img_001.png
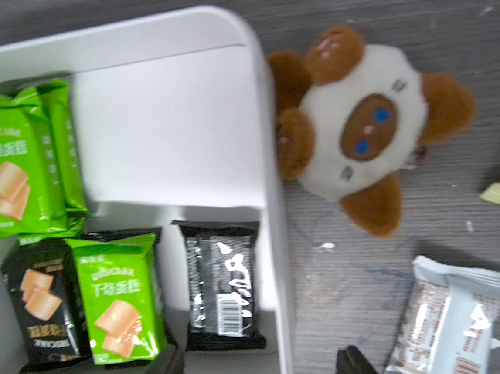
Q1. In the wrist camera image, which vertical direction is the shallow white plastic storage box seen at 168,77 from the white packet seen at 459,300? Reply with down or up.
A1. up

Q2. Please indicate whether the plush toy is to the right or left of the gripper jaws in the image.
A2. right

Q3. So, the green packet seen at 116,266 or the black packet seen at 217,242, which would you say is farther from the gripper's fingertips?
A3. green packet

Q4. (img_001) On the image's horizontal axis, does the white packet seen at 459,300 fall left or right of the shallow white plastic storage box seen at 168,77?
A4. right

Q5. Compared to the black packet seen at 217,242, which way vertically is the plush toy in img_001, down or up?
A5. up

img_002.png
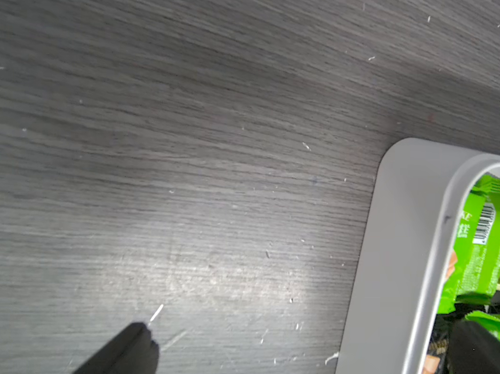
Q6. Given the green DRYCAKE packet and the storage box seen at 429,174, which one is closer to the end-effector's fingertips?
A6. storage box

